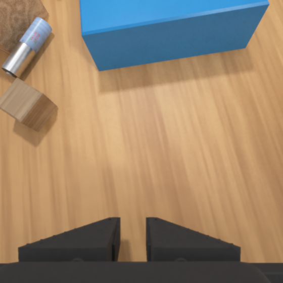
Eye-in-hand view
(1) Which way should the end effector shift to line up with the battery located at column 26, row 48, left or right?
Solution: I'm going with left.
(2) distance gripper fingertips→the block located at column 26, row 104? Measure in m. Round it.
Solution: About 0.10 metres.
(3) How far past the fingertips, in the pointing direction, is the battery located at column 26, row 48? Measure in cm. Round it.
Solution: 6 centimetres more.
